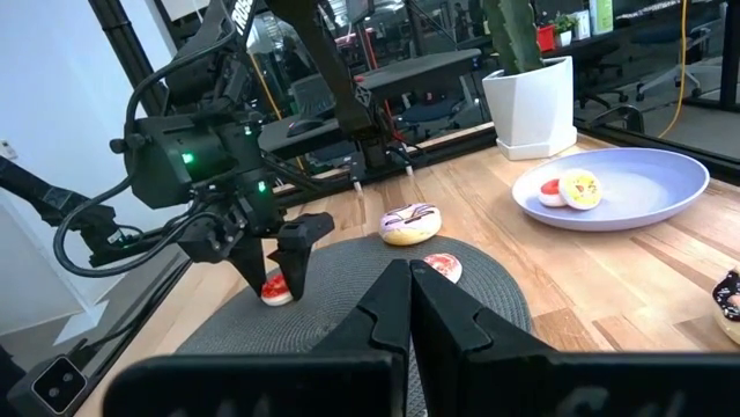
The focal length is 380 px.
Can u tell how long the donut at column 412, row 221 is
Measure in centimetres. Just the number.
7.9

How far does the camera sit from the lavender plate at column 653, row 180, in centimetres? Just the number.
43.7

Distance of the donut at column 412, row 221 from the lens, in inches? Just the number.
18.6

